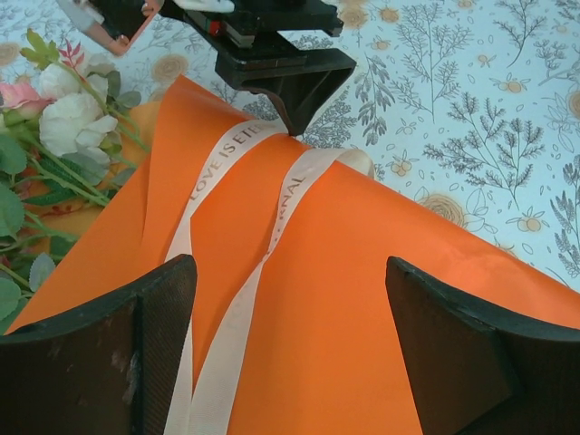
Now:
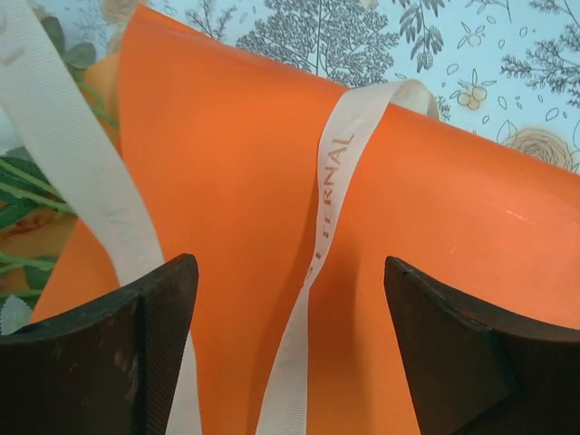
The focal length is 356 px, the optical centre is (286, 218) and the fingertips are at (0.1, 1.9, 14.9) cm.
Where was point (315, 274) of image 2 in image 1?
[263, 262]
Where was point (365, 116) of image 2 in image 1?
[317, 166]
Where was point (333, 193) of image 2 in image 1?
[285, 212]
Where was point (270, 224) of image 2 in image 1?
[241, 228]
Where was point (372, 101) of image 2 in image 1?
[323, 157]
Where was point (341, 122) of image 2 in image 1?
[300, 168]
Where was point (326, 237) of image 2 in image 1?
[275, 241]
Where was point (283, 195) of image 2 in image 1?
[253, 211]
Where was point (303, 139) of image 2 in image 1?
[273, 176]
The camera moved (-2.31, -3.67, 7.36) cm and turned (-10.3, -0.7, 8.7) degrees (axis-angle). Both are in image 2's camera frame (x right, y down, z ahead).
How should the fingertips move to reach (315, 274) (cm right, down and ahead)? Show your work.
Match in image 1: (263, 262)
Lens distortion: small
Without the rotation = (263, 262) rotated by (10.3, 0.7, -8.7) degrees = (270, 201)
Parallax in y = 201 - 274 = -73 px
Pixels from centre = 201 - 218 = -17 px
Depth = (focal length · move down - pixels from centre · move ahead) / parallax = (356 · (-3.67) - (-17) · 7.36) / (-73) = (-1306.52 - (-125.12)) / (-73) = -1181.4 / (-73) = 16.2 cm
Right of the camera = (x - centre x) · depth / focal length = (315 - 286) · 16.2 / 356 = 1.3 cm
Down from the camera = (y - centre y) · depth / focal length = (274 - 218) · 16.2 / 356 = 2.5 cm
From the fingertips = (right, down, depth) - fingertips = (1.3, 2.5, 16.2) - (0.1, 1.9, 14.9) = (1.2, 0.6, 1.3) cm
If I closed now, would that point be between the fingertips? maybe
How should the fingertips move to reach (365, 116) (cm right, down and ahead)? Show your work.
Match in image 1: (317, 166)
Lens distortion: small
Without the rotation = (317, 166) rotated by (10.3, 0.7, -8.7) degrees = (309, 94)
Parallax in x = 309 - 365 = -56 px
Pixels from centre = 309 - 286 = 23 px
Depth = (focal length · move right - pixels from centre · move ahead) / parallax = (356 · (-2.31) - 23 · 7.36) / (-56) = (-822.36 - 169.28) / (-56) = -991.64 / (-56) = 17.7 cm
Right of the camera = (x - centre x) · depth / focal length = (365 - 286) · 17.7 / 356 = 3.9 cm
Down from the camera = (y - centre y) · depth / focal length = (116 - 218) · 17.7 / 356 = -5.1 cm
From the fingertips = (right, down, depth) - fingertips = (3.9, -5.1, 17.7) - (0.1, 1.9, 14.9) = (3.8, -7.0, 2.8) cm
If I closed now, would that point be between the fingertips? no
